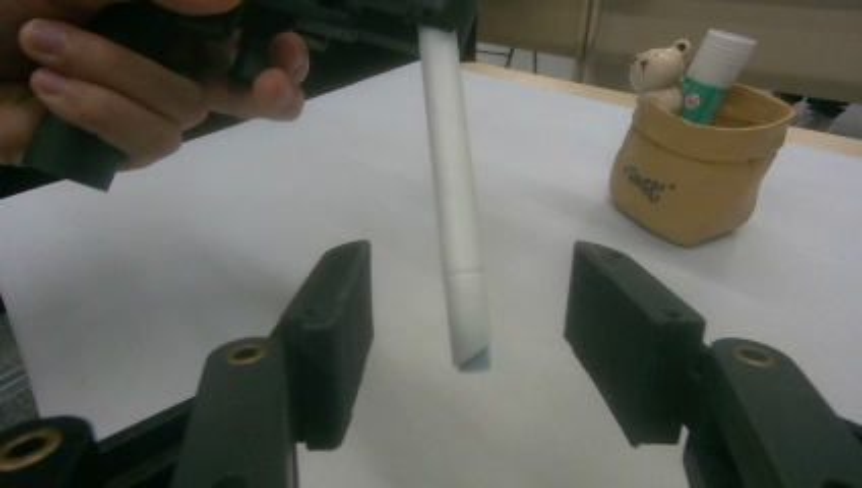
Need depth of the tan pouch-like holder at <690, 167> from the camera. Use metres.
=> 0.239 m
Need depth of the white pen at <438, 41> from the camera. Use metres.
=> 0.147 m
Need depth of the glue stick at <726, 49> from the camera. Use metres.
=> 0.240 m
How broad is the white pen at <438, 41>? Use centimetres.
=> 1.2 cm
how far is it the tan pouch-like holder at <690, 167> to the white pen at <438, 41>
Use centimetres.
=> 16.9 cm
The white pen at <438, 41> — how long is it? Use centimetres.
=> 11.0 cm
